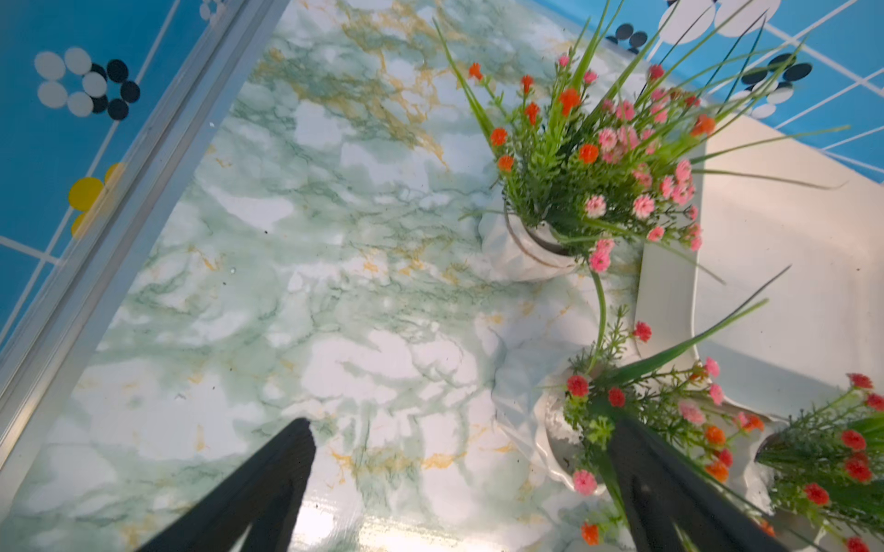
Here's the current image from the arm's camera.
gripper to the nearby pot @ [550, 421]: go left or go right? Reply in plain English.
Compared with the jaws, the nearby pot @ [550, 421] is off to the right.
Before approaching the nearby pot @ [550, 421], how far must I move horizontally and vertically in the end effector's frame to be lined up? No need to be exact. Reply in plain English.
To line the gripper up with the nearby pot @ [550, 421] in its own frame, it should move 0.06 m right and 0.09 m down.
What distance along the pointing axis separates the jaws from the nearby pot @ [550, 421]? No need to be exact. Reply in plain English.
Projected onto the approach axis, the distance from the fingertips to the nearby pot @ [550, 421] comes to 0.07 m.
